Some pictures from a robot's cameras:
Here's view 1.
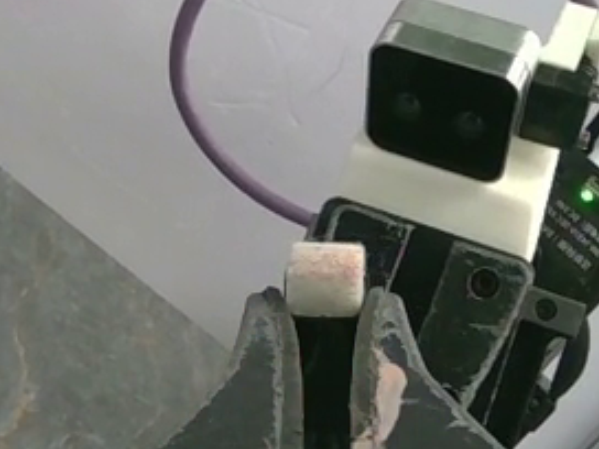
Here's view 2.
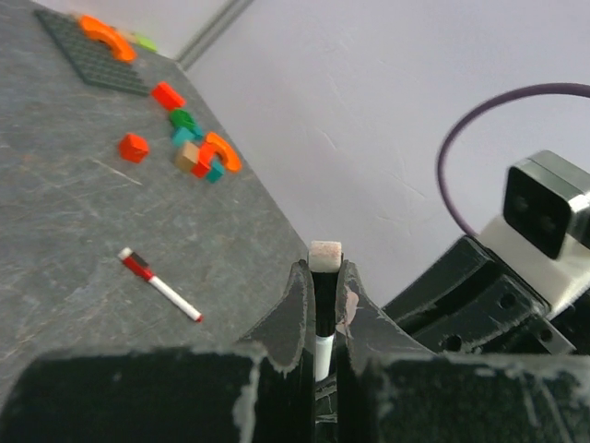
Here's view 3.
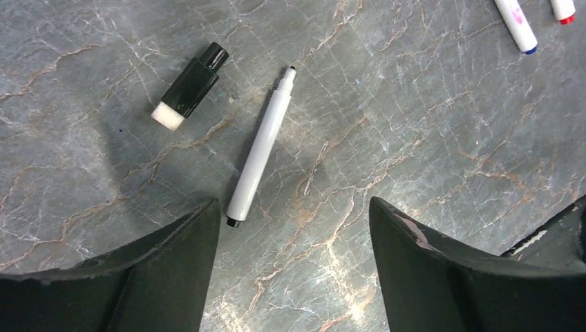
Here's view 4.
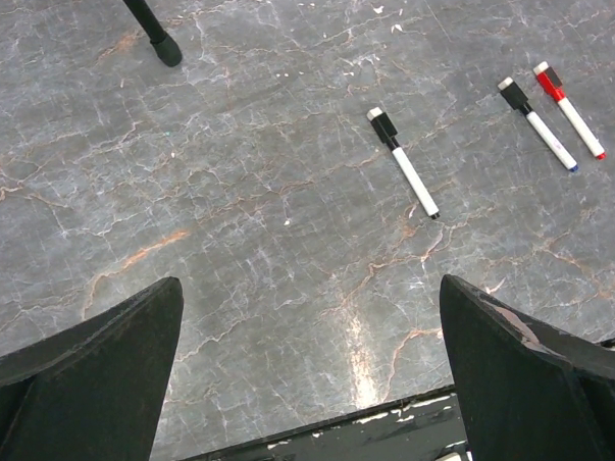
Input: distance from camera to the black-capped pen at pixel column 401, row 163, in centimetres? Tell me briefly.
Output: 38.9 cm from the camera.
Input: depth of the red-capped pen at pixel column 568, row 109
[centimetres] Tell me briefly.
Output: Depth: 43.3 cm.
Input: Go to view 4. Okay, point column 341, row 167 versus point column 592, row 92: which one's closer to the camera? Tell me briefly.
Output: Pretty sure it's point column 341, row 167.
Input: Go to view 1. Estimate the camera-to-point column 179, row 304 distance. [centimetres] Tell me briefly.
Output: About 85.3 cm.
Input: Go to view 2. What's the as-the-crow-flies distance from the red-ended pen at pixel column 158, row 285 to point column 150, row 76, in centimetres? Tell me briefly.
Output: Around 47.7 cm, point to point.
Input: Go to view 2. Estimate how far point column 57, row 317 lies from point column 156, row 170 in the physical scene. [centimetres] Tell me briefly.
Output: Roughly 28.1 cm in a straight line.
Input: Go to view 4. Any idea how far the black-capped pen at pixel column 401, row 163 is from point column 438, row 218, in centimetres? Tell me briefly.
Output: I'd say 5.9 cm.
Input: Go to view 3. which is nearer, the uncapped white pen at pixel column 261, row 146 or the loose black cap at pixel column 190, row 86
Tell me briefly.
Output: The loose black cap is closer.
